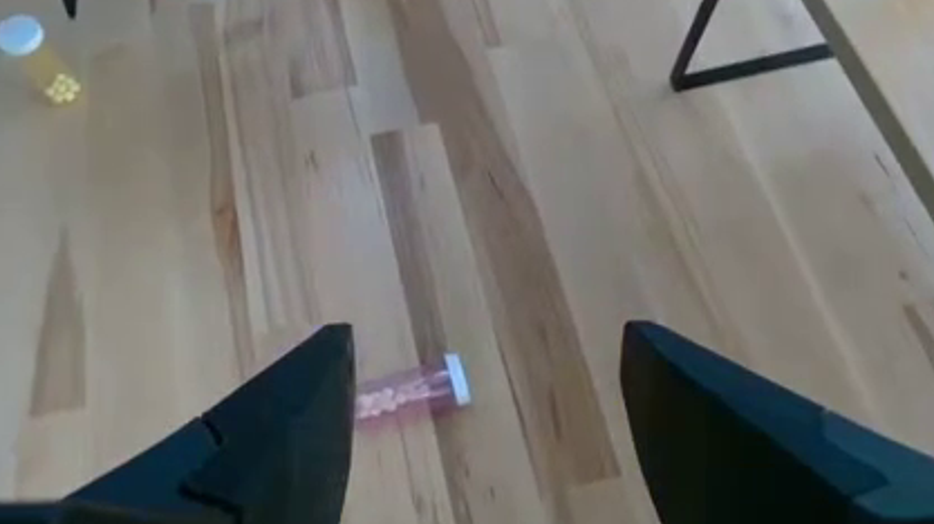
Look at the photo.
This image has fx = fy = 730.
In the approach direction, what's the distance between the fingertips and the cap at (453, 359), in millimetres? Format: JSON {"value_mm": 232}
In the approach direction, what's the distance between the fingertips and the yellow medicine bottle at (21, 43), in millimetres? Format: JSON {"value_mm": 336}
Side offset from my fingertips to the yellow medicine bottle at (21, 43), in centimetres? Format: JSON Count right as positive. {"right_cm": -25.1}
